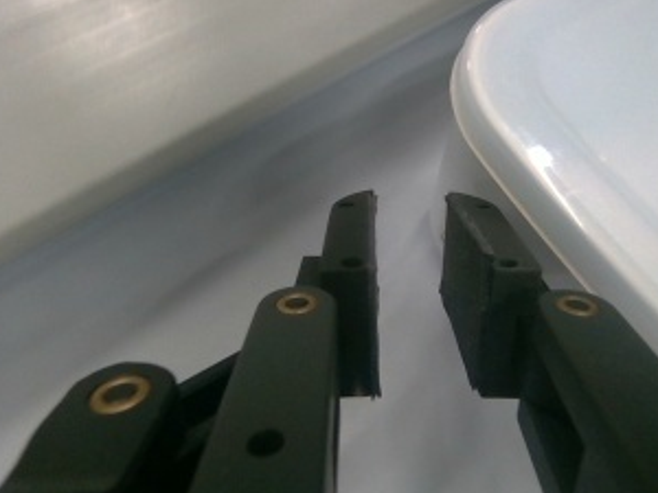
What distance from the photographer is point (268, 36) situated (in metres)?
0.162

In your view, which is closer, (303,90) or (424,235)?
(424,235)

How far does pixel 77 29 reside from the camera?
0.161 metres

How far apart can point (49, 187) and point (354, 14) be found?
0.112 meters

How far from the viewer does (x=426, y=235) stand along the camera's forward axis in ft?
0.462

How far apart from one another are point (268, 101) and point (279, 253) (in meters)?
0.053

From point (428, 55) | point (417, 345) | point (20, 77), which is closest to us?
point (417, 345)

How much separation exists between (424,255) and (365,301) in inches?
2.36

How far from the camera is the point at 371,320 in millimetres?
82

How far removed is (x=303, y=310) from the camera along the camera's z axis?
75 mm

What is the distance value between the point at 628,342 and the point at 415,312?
0.070 meters

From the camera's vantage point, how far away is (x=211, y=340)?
13.0cm

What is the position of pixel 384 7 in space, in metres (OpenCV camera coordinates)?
(0.021, -0.087, 0.171)

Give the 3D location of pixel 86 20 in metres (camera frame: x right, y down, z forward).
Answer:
(-0.078, -0.074, 0.163)

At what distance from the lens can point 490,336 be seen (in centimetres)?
7.9

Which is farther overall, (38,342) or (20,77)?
(20,77)

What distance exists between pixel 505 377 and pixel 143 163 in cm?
11.6

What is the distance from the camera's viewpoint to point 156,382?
6.3cm

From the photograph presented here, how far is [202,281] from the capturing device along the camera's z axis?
138 millimetres

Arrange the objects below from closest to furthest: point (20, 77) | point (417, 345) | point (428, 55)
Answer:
point (417, 345) < point (20, 77) < point (428, 55)

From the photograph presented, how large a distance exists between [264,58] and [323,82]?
0.022 m

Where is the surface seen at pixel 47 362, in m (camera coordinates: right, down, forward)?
(-0.071, 0.030, 0.128)
